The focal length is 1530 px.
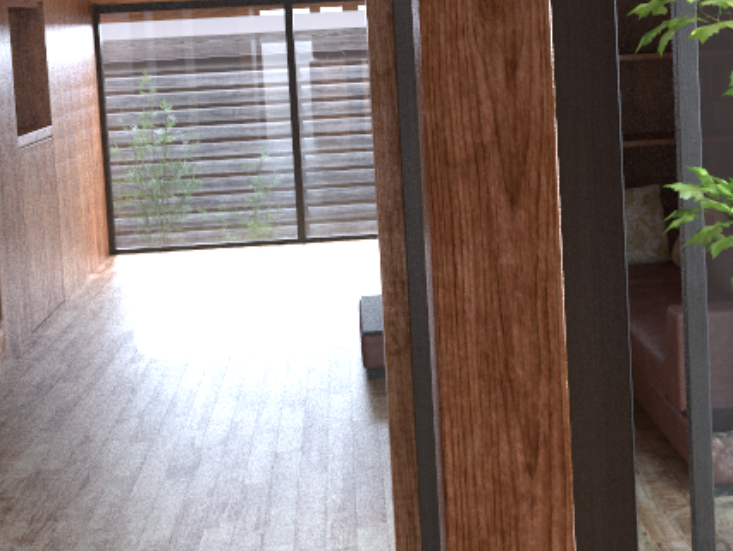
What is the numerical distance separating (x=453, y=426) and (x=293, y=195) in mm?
8492

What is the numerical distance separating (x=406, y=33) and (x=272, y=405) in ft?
8.70

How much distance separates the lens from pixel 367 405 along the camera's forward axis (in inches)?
217

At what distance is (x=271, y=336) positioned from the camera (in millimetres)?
6818

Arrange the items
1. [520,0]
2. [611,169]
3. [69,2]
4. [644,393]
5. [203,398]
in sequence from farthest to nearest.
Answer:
1. [69,2]
2. [203,398]
3. [644,393]
4. [611,169]
5. [520,0]

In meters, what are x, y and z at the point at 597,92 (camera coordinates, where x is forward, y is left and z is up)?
(1.20, -0.18, 0.15)

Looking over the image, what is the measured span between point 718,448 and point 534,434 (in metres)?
2.31

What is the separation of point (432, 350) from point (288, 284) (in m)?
6.91

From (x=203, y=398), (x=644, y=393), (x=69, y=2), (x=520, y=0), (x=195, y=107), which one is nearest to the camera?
(x=520, y=0)

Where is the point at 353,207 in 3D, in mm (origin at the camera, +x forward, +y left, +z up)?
(9662, 80, 432)

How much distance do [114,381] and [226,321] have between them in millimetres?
1171

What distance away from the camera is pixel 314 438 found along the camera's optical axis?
512 cm

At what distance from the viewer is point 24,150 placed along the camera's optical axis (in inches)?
286

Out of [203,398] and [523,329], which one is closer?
[523,329]

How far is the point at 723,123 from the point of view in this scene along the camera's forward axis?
3.27 m

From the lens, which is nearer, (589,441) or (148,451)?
(589,441)

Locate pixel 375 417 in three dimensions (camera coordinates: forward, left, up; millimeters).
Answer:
(5326, -35, -486)

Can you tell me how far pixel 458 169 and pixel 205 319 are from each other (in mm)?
6224

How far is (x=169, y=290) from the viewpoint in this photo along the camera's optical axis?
26.9 ft

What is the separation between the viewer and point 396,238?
328 centimetres

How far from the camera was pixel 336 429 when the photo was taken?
5.20m

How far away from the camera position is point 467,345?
1177 mm

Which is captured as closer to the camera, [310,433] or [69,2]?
[310,433]
